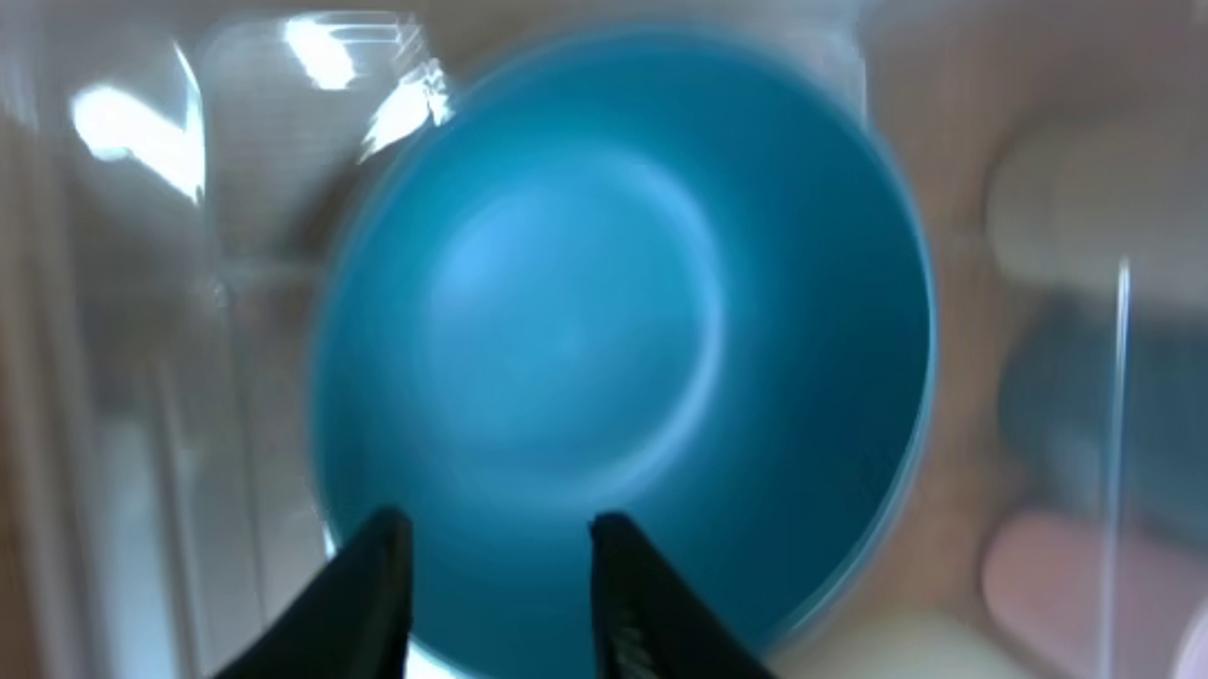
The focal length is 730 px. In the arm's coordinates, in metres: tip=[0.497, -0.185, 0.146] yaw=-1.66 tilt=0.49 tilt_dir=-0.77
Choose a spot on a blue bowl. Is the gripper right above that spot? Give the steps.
Blue bowl: at (628, 332)
Going straight down, the gripper lands at: (358, 349)
Gap right in the image ≈ 0.083 m
Gap up in the image ≈ 0.006 m
Image right, in the arm's axes = (cos(yaw), sin(yaw)) = (cos(-1.66), sin(-1.66)) = (-0.089, -0.996)
Image up, in the arm's axes = (-sin(yaw), cos(yaw)) = (0.996, -0.089)
Move = gap right × image right + gap up × image up = 0.083 × (-0.089, -0.996) + 0.006 × (0.996, -0.089) = (-0.001, -0.083) m
New position = tip + move = (0.497, -0.185) + (-0.001, -0.083) = (0.496, -0.268) m
Distance to move = √((-0.001)² + (-0.083)²) = 0.083 m
Lined up (within 0.02 m)? 0.083 ≥ 0.02, so no
